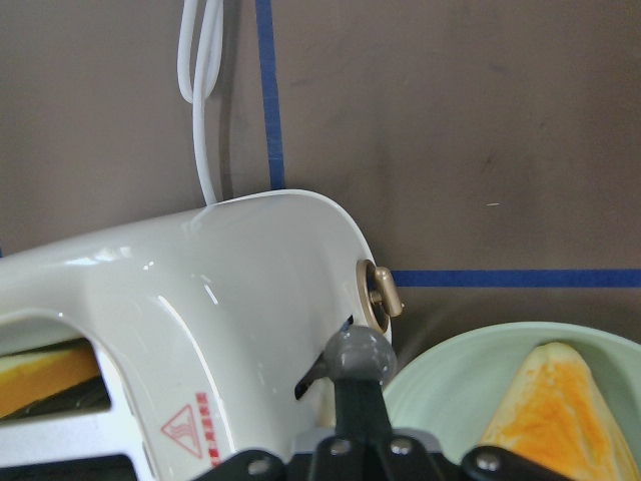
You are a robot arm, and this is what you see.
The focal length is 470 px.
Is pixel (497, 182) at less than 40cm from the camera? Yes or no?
Yes.
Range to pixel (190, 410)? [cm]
13.7cm.
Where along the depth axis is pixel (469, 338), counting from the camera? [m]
0.245m.
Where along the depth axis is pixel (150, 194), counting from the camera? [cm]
31.9cm.
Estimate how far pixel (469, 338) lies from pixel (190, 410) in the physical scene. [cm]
15.9cm.
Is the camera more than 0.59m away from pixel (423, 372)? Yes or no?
No.
